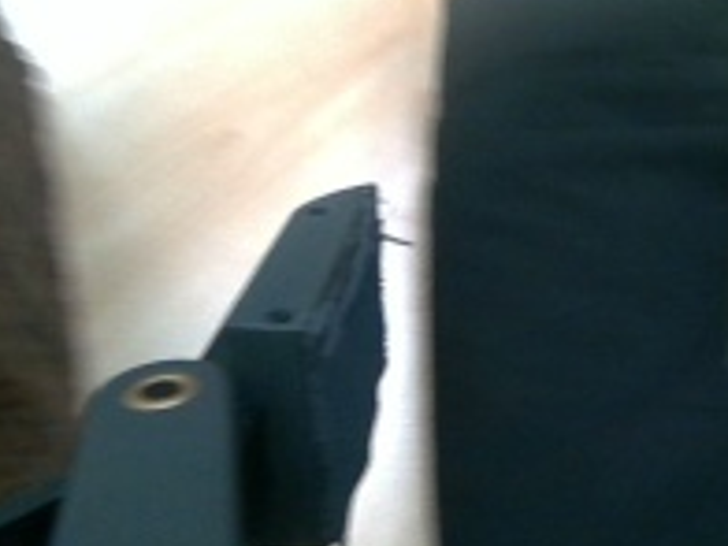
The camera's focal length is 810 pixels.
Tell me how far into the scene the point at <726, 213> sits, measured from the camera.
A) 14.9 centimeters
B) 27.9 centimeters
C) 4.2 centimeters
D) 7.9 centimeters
B)
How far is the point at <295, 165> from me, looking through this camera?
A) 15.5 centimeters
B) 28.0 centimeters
B)
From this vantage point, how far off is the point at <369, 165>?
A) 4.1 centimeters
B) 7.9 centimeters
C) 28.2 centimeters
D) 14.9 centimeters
C)
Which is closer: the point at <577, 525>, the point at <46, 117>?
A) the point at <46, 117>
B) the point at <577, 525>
B)
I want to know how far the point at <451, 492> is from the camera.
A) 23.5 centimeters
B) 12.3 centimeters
A)
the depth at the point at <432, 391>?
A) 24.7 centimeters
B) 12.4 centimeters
A)
